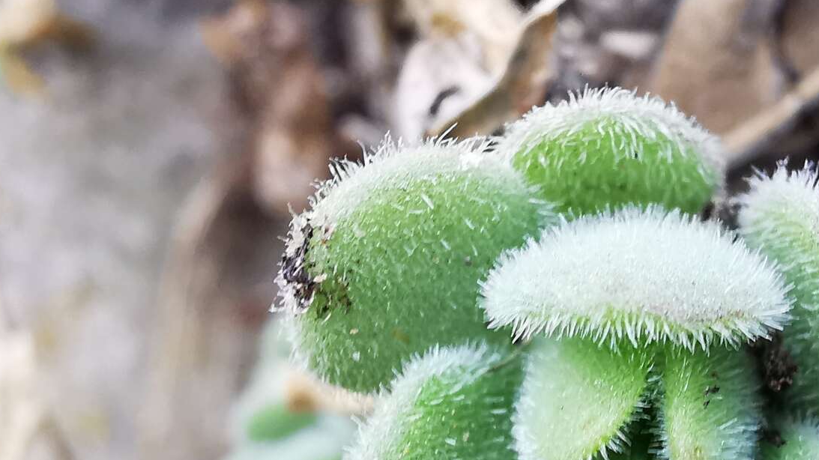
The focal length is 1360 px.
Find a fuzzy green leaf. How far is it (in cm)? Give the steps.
Position in the image: (635, 282)
Edge pixels: (488, 279), (783, 285)
Span in the image = sqrt((783 - 488)^2 + (285 - 279)^2) = 295 px
Physical span ≈ 1.2 cm
Distance from the camera = focal length * physical span / span in the image = 1360 * 1.2 / 295 = 5.5 cm
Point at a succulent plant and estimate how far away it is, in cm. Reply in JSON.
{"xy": [588, 407], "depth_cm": 5.8}
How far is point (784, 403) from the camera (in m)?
0.062
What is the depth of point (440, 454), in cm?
6.1
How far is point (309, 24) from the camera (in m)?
0.104
